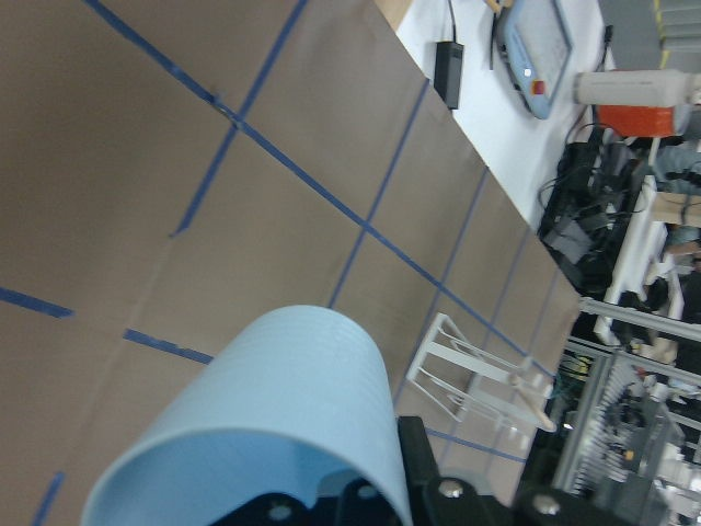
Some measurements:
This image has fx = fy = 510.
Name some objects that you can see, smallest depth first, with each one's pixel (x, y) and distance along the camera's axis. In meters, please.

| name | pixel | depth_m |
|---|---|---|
| black power adapter | [449, 54] | 0.826 |
| white plastic bottle | [659, 88] | 1.174 |
| orange box | [628, 121] | 1.349 |

